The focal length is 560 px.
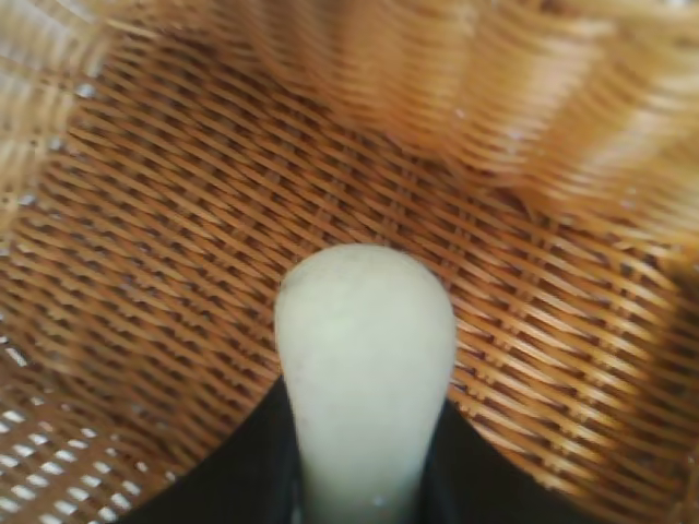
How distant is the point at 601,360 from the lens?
0.160 meters

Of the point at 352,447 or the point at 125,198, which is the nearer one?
the point at 352,447

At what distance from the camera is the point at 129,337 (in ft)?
0.605

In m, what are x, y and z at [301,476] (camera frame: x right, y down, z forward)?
(-0.008, 0.035, 0.087)

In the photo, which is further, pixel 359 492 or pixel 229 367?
pixel 229 367

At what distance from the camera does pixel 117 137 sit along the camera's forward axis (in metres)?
0.193

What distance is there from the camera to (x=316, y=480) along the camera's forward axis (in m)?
0.083

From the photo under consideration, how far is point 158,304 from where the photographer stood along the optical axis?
18.4 centimetres

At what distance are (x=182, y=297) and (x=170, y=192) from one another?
0.116 ft

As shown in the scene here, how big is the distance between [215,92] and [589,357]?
14.4cm

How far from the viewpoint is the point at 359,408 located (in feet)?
0.254

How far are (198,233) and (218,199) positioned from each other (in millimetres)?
13

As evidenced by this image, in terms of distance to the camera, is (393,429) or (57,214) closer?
(393,429)

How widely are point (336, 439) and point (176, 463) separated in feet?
0.384

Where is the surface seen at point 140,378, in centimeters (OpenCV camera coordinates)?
(-6.9, 4.2, 18.2)

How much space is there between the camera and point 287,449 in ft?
0.265

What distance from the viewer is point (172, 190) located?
18.7cm

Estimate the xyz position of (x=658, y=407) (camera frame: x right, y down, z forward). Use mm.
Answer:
(84, 44, 156)

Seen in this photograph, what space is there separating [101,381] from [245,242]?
0.065 meters

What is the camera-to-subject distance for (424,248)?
0.171 meters
